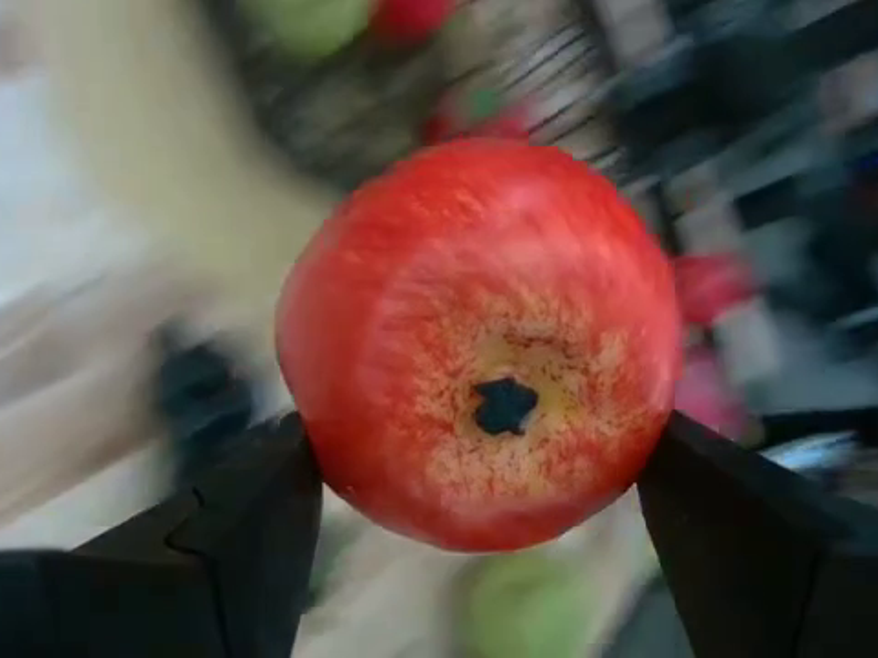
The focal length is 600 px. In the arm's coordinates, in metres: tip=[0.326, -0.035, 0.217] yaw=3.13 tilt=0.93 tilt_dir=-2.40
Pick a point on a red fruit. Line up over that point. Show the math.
Red fruit: pixel (478, 317)
Spot straight below the gripper: (472, 438)
Error right in the picture ≈ -0.023 m
Error up in the picture ≈ 0.015 m
Picture right, in the arm's axes = (cos(yaw), sin(yaw)) = (cos(3.13), sin(3.13)) = (-1.000, 0.012)
Picture up, in the arm's axes = (-sin(yaw), cos(yaw)) = (-0.012, -1.000)
Move = error right × picture right + error up × picture up = -0.023 × (-1.000, 0.012) + 0.015 × (-0.012, -1.000) = (0.023, -0.015) m
Goal = tip + move = (0.326, -0.035) + (0.023, -0.015) = (0.349, -0.050) m
Distance to move = √(0.023² + (-0.015)²) = 0.027 m
Lined up before the move (within 0.02 m)? 0.027 ≥ 0.02, so no
